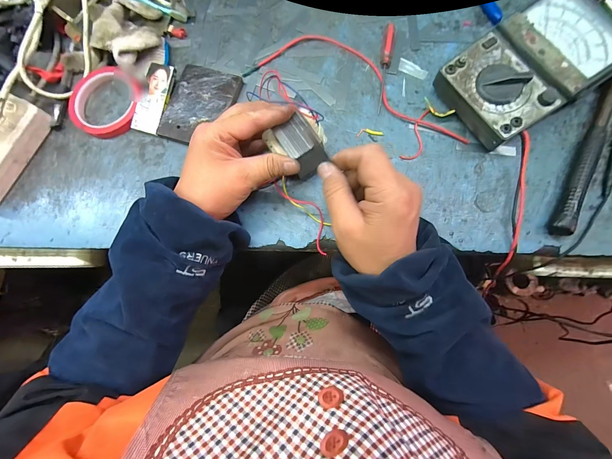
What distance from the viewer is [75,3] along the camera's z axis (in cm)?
39.1

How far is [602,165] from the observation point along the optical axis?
1.007 ft

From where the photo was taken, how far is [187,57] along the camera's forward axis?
15.03 inches

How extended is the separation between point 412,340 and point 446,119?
0.259 m

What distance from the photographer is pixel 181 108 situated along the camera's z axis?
1.162 ft

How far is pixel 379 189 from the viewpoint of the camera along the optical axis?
220 mm

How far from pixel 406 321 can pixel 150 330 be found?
0.242 meters

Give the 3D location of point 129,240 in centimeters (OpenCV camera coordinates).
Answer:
(-16.8, 1.0, 26.3)

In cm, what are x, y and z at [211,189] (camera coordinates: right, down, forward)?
(-8.9, -3.8, 26.1)

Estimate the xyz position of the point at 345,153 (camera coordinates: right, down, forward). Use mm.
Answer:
(34, -66, 239)

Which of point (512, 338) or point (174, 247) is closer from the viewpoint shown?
point (174, 247)

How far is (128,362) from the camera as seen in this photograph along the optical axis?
0.268 m

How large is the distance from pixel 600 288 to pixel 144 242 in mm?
1435

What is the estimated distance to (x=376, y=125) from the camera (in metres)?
0.341

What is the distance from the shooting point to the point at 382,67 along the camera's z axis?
0.348 meters

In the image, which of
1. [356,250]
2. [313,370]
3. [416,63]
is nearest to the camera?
[313,370]

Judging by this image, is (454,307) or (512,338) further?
(512,338)

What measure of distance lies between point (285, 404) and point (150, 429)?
3.53 inches

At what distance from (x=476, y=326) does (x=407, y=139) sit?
0.217 m

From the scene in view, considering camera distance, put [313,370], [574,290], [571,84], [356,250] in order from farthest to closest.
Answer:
[574,290], [571,84], [356,250], [313,370]

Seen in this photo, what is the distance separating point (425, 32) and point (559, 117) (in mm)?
193

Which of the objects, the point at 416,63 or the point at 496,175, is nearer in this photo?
the point at 496,175

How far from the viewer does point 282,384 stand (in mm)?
203
